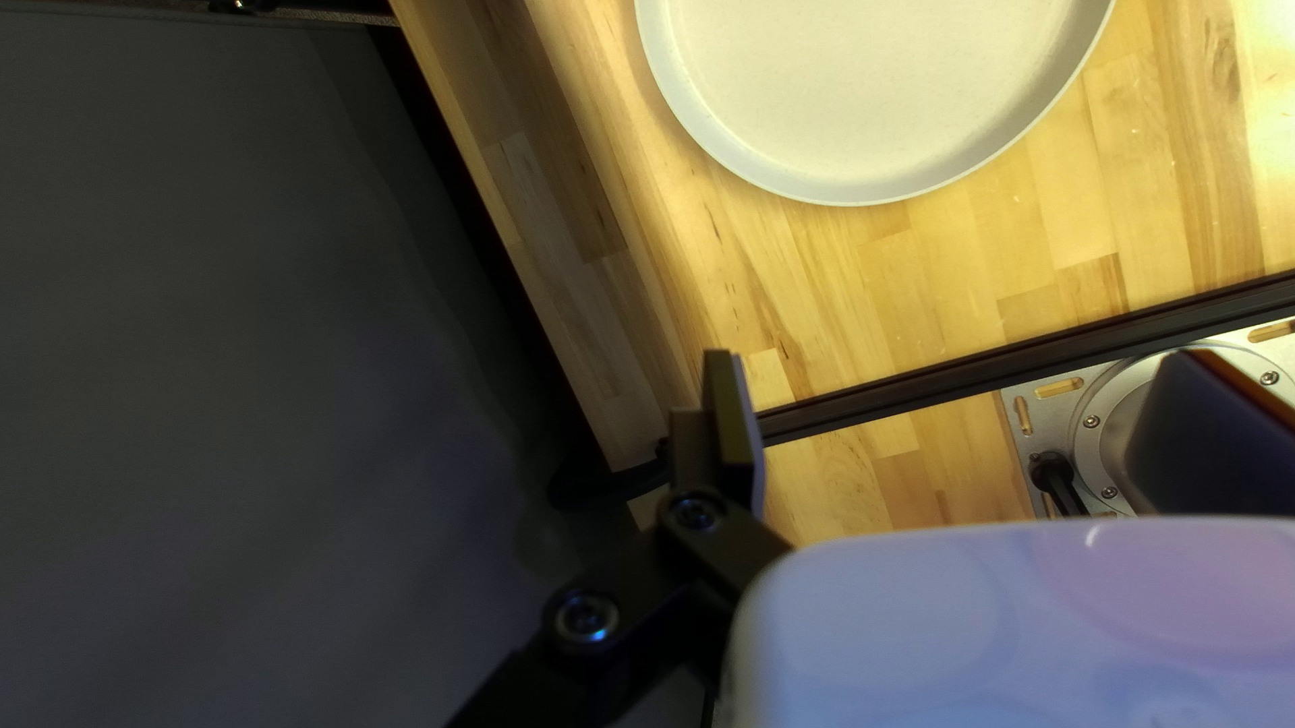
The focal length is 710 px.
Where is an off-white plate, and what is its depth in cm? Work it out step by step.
Location: (852, 100)
Endpoints: (668, 102), (1053, 102)
Size in the image = 1053 - 668 = 385 px
Actual size ≈ 21.4 cm
Depth = focal length × actual size / size in the image = 710 × 21.4 / 385 = 39.5 cm
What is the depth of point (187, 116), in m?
0.419
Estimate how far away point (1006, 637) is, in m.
0.066
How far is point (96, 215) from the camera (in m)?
0.352
